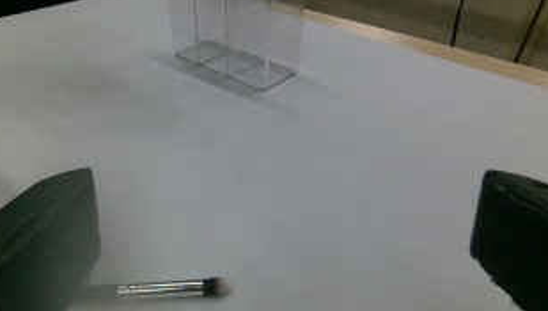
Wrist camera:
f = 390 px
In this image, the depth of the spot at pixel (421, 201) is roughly 25 centimetres.
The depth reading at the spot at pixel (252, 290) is 19 centimetres.
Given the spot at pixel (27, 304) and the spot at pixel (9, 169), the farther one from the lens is the spot at pixel (9, 169).
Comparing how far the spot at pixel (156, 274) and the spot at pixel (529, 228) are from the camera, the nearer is the spot at pixel (529, 228).
